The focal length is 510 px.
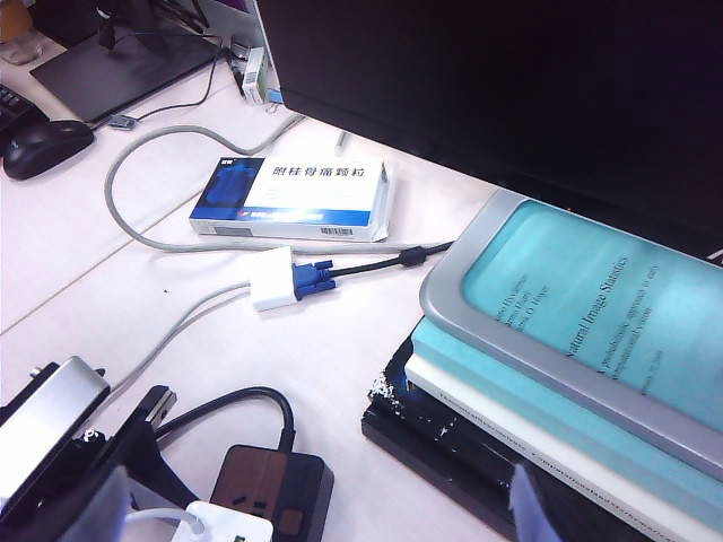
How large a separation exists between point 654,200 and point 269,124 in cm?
52.2

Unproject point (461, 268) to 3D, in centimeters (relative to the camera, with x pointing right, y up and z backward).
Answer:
(6.2, 0.1, -34.2)

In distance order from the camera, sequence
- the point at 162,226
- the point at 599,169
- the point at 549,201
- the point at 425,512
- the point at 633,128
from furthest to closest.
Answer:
the point at 162,226 → the point at 425,512 → the point at 549,201 → the point at 599,169 → the point at 633,128

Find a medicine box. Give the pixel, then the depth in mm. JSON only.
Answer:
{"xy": [293, 200], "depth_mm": 525}

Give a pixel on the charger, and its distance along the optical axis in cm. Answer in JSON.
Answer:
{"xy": [232, 524], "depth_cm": 25.5}

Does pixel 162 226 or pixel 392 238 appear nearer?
pixel 392 238

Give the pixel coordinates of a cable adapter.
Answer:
[275, 280]

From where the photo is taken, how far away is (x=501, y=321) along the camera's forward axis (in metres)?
0.319

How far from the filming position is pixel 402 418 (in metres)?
0.345

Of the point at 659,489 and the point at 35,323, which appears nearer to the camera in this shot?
the point at 659,489

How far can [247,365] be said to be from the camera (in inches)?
17.29

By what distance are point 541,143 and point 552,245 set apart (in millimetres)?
127

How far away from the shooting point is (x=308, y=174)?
54.7 centimetres

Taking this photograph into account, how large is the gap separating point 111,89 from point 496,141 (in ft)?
2.223

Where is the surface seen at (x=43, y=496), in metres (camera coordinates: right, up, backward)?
(-0.168, -0.117, -0.265)

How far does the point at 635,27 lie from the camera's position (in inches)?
6.97

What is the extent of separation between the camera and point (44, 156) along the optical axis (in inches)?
25.44

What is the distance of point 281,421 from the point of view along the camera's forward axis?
40.4 centimetres

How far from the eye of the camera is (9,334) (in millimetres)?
496

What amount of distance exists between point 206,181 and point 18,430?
0.421 metres
